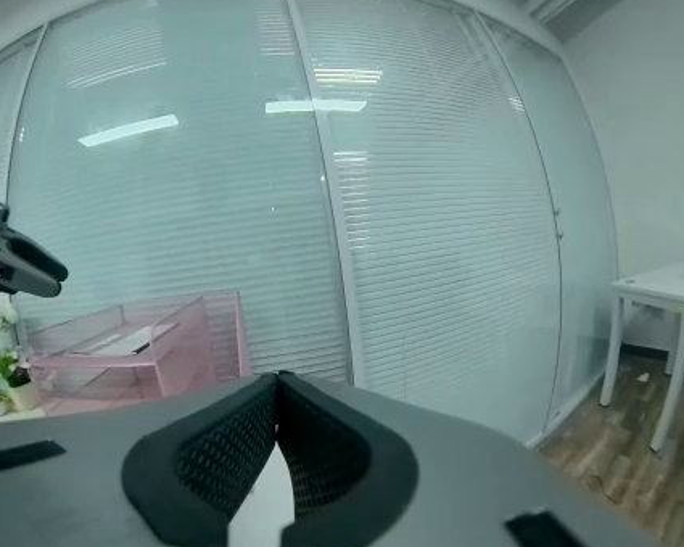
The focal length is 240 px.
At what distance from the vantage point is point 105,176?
17.51 inches

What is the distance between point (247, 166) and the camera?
0.584 meters

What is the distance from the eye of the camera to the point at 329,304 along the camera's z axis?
667mm

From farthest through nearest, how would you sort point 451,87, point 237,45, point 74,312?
point 451,87, point 237,45, point 74,312

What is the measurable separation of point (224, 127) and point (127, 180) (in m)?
0.321

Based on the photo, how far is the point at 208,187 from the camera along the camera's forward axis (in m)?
0.552

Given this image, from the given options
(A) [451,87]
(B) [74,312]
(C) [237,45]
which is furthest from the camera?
(A) [451,87]

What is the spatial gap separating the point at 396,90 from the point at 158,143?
32.02 inches

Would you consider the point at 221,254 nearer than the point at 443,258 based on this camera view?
Yes

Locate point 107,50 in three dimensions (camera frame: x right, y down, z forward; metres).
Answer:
(-0.789, -0.802, 0.385)

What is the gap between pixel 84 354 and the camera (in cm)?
22.7

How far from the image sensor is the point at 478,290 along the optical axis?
843 mm

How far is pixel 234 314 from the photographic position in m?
0.562

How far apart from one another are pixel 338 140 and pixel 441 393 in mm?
883

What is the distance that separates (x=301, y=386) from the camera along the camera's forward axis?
0.327 feet

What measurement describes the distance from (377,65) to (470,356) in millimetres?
1084

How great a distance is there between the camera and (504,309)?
89.3 cm

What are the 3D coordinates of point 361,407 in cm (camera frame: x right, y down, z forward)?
(0.9, 5.0, 8.7)

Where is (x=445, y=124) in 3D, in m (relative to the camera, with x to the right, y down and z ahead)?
(0.404, -0.530, 0.804)

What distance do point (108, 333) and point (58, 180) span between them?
55.2 cm

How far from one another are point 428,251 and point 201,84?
2.894 feet

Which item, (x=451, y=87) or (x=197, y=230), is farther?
(x=451, y=87)

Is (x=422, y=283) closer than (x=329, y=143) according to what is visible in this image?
No
